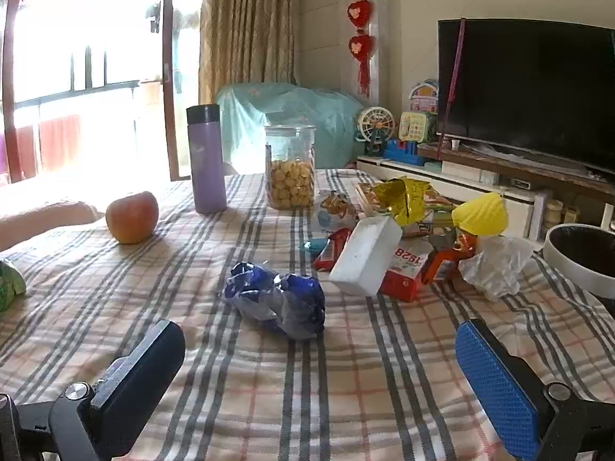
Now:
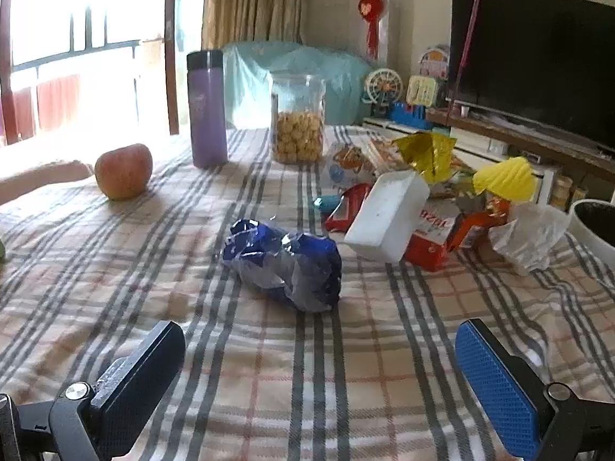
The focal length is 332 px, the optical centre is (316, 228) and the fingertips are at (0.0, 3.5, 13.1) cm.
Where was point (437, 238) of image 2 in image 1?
[410, 273]
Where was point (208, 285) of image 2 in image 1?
[212, 319]
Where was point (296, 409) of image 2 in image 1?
[286, 416]
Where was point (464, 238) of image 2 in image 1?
[437, 271]
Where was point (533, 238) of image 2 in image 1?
[499, 268]
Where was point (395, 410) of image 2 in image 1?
[369, 416]
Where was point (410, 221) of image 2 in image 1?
[384, 260]
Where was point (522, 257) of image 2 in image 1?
[490, 285]
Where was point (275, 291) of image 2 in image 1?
[269, 323]
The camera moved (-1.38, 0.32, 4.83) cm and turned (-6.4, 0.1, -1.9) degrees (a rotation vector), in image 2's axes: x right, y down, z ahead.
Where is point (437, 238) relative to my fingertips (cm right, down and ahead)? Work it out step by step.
Same point in image 1: (410, 273)
Lens distortion: too large to triangulate
Depth by eye ≈ 28.3 cm
Right of the camera ≈ 10.8 cm
Down from the camera ≈ 0.9 cm
Offset = (right, down, depth) − fingertips = (10.8, 0.9, 28.3) − (0.0, 3.5, 13.1) = (10.8, -2.6, 15.2) cm
If I closed now, would that point be between the fingertips? no
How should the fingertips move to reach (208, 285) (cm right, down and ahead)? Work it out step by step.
Same point in image 1: (212, 319)
Lens distortion: small
Without the rotation = (212, 319) rotated by (6.4, -0.1, 1.9) degrees = (211, 277)
Disparity in y = 277 − 285 = -8 px, too small to triangulate
Depth by eye ≈ 26.2 cm
Right of the camera ≈ -9.0 cm
Down from the camera ≈ 4.7 cm
Offset = (right, down, depth) − fingertips = (-9.0, 4.7, 26.2) − (0.0, 3.5, 13.1) = (-9.0, 1.2, 13.1) cm
If I closed now, would that point be between the fingertips? no
